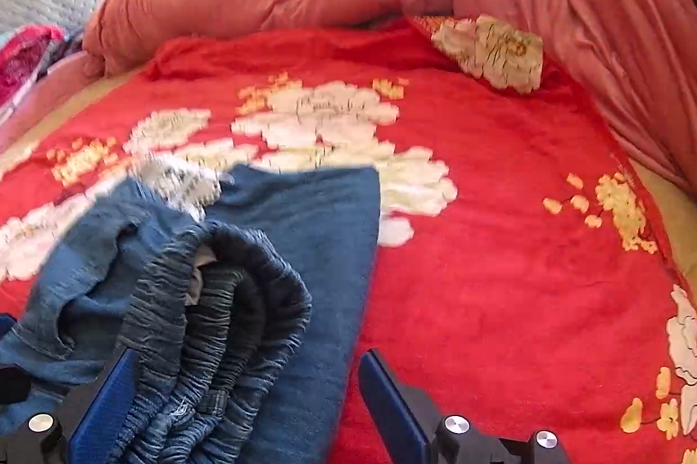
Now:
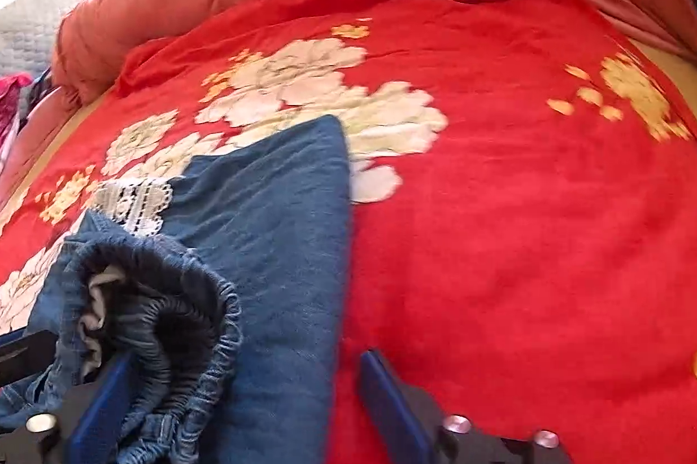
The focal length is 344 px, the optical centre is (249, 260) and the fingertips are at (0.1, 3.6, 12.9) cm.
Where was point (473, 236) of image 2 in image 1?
[464, 291]
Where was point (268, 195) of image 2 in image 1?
[311, 218]
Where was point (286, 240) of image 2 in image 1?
[325, 260]
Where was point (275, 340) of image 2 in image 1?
[309, 335]
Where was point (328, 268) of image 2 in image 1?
[357, 289]
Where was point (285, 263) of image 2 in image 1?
[323, 278]
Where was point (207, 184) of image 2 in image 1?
[257, 194]
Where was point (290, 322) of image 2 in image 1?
[322, 323]
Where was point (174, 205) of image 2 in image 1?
[219, 202]
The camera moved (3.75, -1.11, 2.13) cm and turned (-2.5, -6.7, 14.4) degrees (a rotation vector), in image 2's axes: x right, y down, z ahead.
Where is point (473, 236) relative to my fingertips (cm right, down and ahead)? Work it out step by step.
In image 1: (464, 291)
Lens distortion: too large to triangulate
Depth ≈ 11.5 cm
Right of the camera ≈ 8.8 cm
Down from the camera ≈ -1.0 cm
From the fingertips = (right, down, depth) − fingertips = (8.8, -1.0, 11.5) − (0.1, 3.6, 12.9) = (8.7, -4.6, -1.4) cm
Would closing now pinch that exact spot? no
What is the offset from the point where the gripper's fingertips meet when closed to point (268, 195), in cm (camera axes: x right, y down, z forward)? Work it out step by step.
In image 1: (311, 218)
Lens distortion: small
Corrected for the turn = (311, 218) rotated by (2.5, 6.7, -14.4) degrees = (339, 182)
Disparity in x = 339 − 268 = 71 px
Pixels from centre = 339 − 249 = 90 px
Depth = (focal length × move right − pixels from centre × move ahead) ÷ disparity = (344 × 3.75 − 90 × 2.13) ÷ 71 = (1290 − 191.7) ÷ 71 = 1098.3 ÷ 71 = 15.5 cm
Right of the camera = (x − centre x) × depth ÷ focal length = (268 − 249) × 15.5 ÷ 344 = 0.9 cm
Down from the camera = (y − centre y) × depth ÷ focal length = (195 − 260) × 15.5 ÷ 344 = -2.9 cm
From the fingertips = (right, down, depth) − fingertips = (0.9, -2.9, 15.5) − (0.1, 3.6, 12.9) = (0.8, -6.5, 2.6) cm
Would closing now pinch that exact spot? no
